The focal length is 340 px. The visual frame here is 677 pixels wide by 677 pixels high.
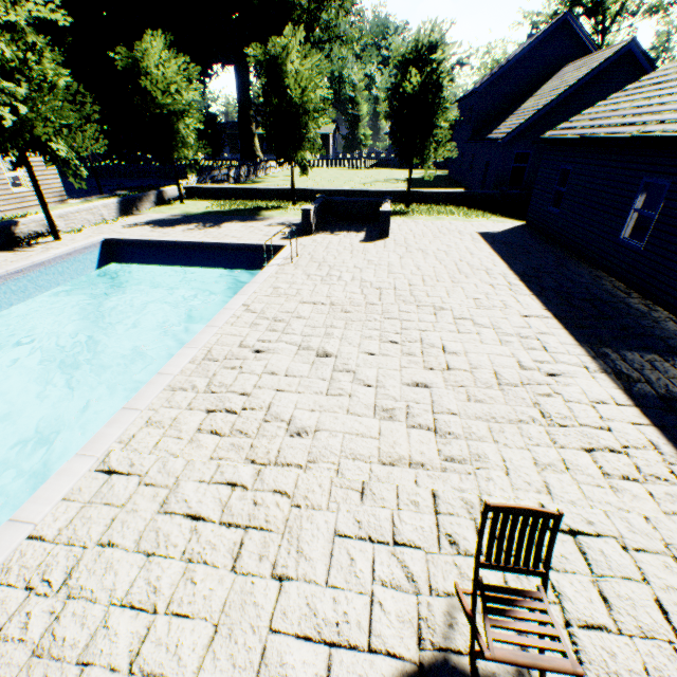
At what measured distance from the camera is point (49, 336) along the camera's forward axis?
36.8 feet

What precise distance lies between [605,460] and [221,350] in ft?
19.4

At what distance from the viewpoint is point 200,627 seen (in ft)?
8.83

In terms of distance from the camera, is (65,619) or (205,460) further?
(205,460)

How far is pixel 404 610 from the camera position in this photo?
279cm

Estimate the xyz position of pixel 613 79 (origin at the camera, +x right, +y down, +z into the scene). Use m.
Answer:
(14.69, -13.84, 18.11)

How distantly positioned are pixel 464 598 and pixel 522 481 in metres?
1.52

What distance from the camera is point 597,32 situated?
3847 centimetres

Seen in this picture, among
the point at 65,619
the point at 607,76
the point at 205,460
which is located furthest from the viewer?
the point at 607,76

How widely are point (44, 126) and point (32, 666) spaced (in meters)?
15.9

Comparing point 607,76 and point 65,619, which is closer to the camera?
point 65,619

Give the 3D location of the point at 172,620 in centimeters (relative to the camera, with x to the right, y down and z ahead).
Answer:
(-134, 228, 273)

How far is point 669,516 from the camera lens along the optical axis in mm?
3488

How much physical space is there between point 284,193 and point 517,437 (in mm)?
20753

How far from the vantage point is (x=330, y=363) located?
5883mm

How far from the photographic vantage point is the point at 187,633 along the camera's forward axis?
2662 millimetres

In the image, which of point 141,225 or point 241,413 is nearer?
point 241,413

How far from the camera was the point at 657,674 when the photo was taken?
246cm

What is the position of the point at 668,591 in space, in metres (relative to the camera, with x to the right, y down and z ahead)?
(2.83, 2.18, 2.91)

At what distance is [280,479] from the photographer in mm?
3867

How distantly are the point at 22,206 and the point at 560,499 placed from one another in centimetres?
2570

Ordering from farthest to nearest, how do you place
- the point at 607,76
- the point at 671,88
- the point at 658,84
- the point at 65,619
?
the point at 607,76 → the point at 658,84 → the point at 671,88 → the point at 65,619

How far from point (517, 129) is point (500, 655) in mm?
24091
